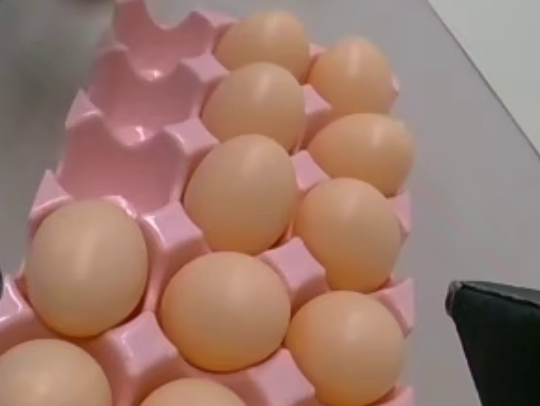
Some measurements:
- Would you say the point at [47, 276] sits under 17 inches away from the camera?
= yes
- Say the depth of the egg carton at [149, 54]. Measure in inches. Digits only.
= 13.5
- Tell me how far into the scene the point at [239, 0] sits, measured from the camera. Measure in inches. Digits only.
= 16.2
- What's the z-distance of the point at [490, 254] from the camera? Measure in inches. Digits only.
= 13.4
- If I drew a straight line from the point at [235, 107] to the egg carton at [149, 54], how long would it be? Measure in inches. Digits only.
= 2.8
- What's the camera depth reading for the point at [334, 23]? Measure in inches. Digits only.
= 16.7
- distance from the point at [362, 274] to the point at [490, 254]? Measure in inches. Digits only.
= 3.9
